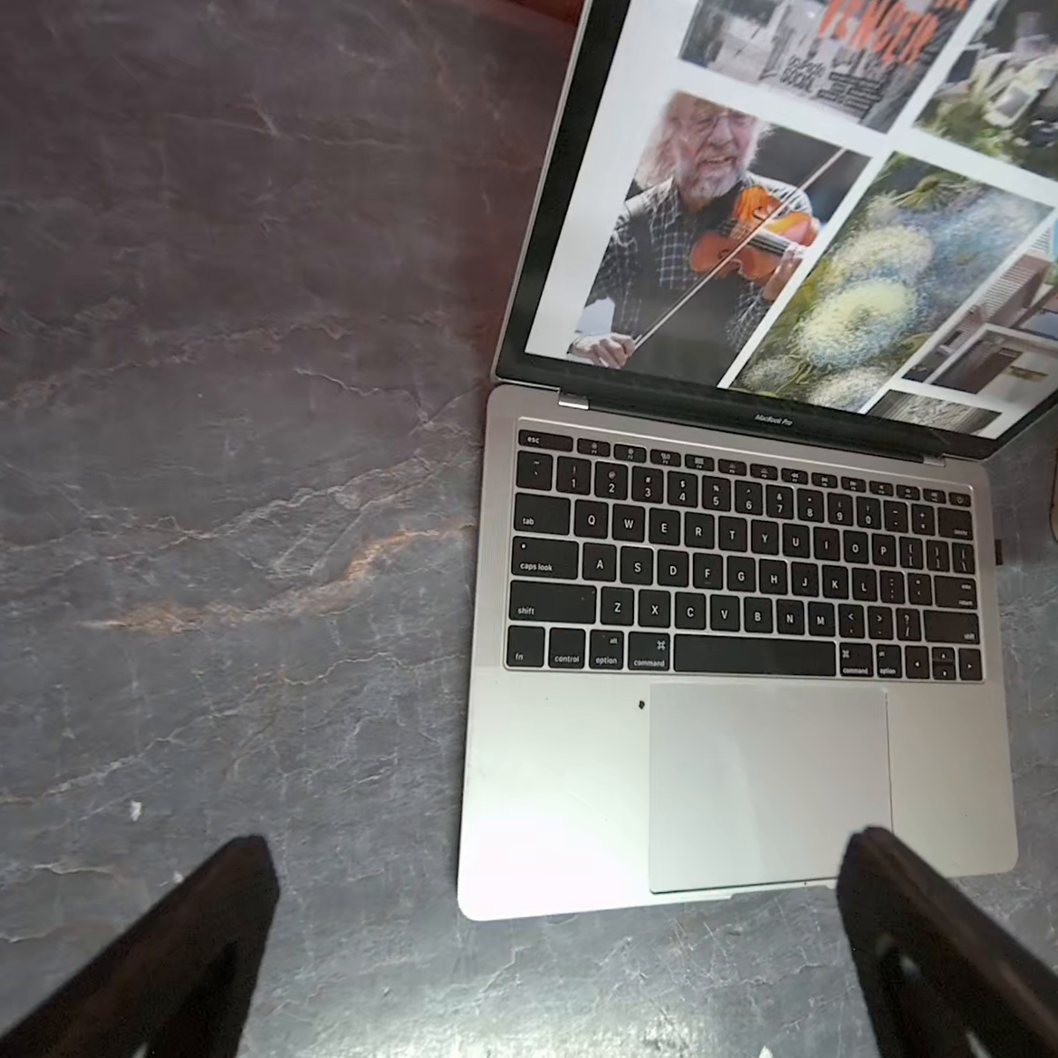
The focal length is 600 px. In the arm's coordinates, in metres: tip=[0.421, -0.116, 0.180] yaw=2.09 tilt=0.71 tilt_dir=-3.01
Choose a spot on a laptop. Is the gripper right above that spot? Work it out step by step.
Laptop: at (873, 211)
Where the gripper would land: (437, 721)
Gap right in the picture ≈ 0.143 m
Gap up in the picture ≈ 0.181 m
Picture right, in the arm's axes = (cos(yaw), sin(yaw)) = (cos(2.09), sin(2.09)) = (-0.496, 0.868)
Picture up, in the arm's axes = (-sin(yaw), cos(yaw)) = (-0.868, -0.496)
Move = gap right · picture right + gap up · picture up = 0.143 · (-0.496, 0.868) + 0.181 · (-0.868, -0.496) = (-0.228, 0.034) m
New position = tip + move = (0.421, -0.116) + (-0.228, 0.034) = (0.193, -0.082) m
Length of the move = √((-0.228)² + 0.034²) = 0.231 m
Lined up (within 0.02 m)? 0.231 ≥ 0.02, so no
